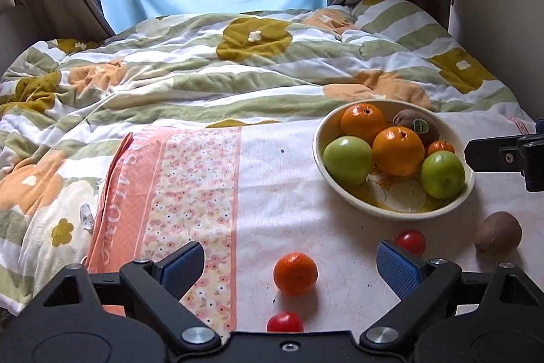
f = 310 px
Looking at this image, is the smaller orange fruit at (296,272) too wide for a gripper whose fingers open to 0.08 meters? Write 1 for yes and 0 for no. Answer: 0
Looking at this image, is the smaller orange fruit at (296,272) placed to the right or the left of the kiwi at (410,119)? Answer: Left
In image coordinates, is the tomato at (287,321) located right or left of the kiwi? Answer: Left
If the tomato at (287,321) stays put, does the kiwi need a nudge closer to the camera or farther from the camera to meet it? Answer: Closer
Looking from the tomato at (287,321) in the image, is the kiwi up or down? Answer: Up
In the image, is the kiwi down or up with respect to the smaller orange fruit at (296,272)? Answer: Up
